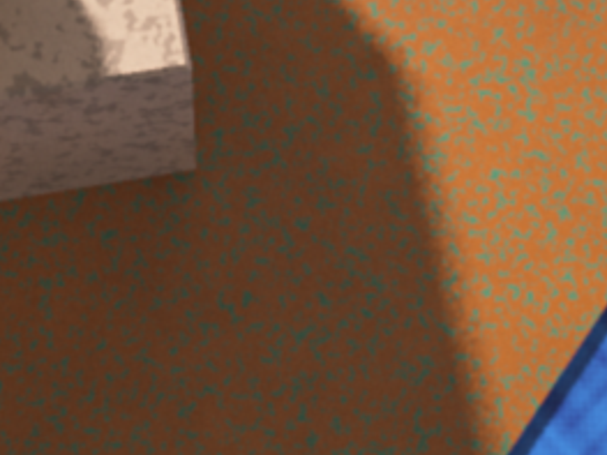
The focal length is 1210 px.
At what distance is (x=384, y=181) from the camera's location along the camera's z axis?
8.92 inches

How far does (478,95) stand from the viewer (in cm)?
23.1

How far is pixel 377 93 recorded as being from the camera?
9.05 inches

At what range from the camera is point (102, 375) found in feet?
0.707

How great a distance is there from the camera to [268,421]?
0.710 ft

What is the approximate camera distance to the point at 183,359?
217mm
